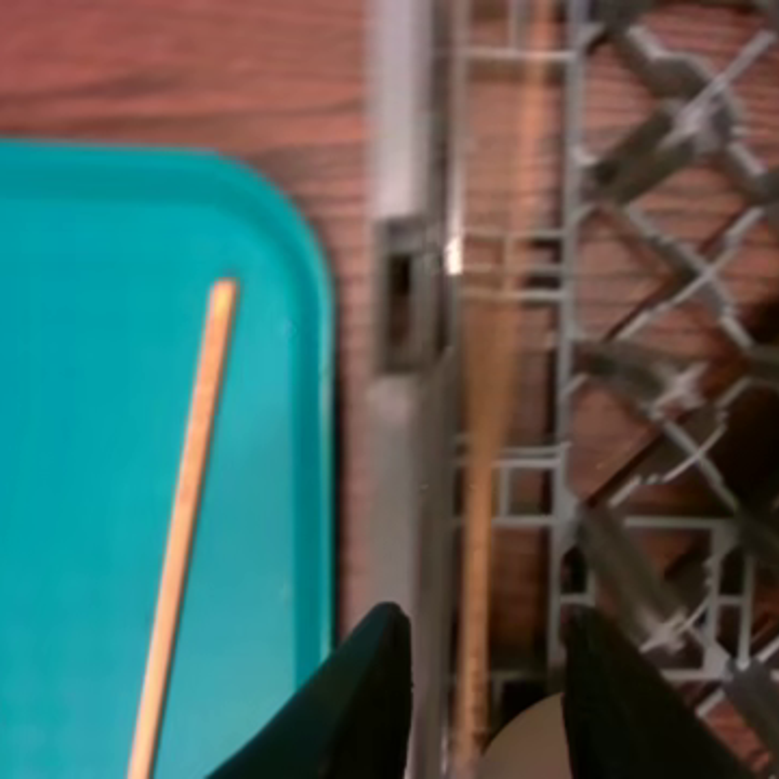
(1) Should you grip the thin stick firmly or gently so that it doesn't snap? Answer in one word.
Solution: Gently
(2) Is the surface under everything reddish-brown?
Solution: Yes, it's reddish-brown.
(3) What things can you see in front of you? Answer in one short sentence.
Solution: I see a teal tray, thin wooden sticks and a grey metal or plastic rack on a wood-grain surface.
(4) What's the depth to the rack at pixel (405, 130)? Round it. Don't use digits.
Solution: thirteen centimetres
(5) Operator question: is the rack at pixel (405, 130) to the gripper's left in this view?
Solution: yes
